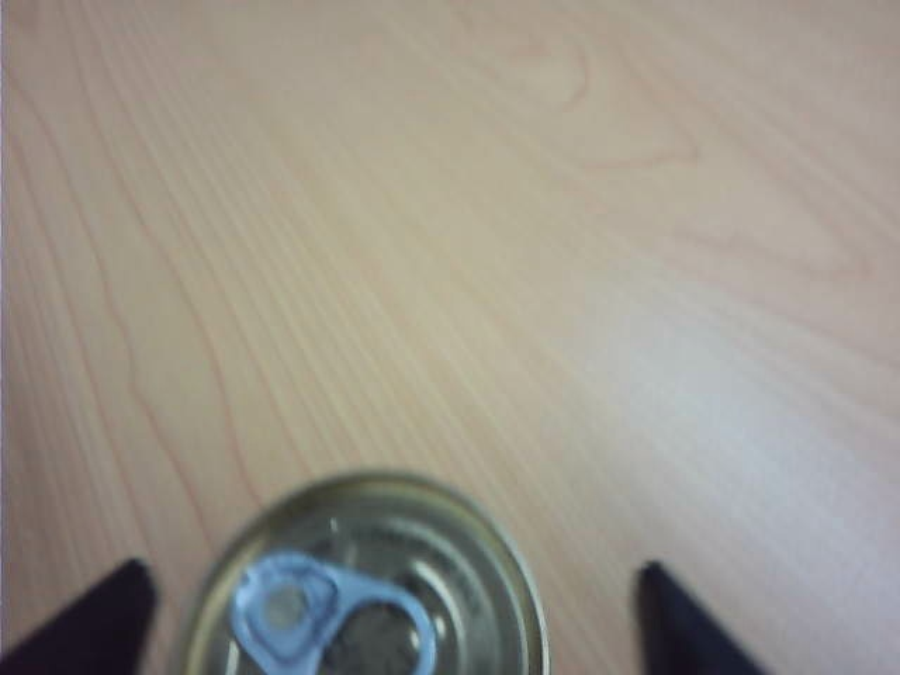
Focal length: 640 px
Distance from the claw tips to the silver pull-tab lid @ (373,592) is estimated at 4.2 cm.
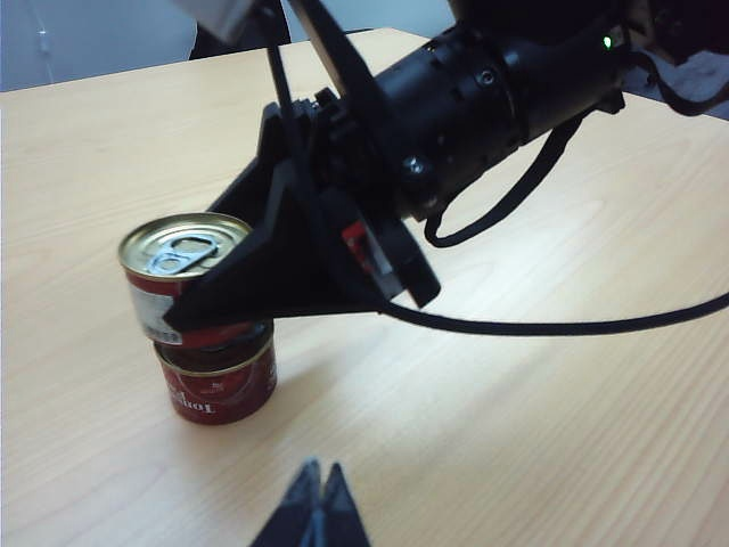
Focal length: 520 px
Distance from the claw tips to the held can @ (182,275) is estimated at 12.9 cm.
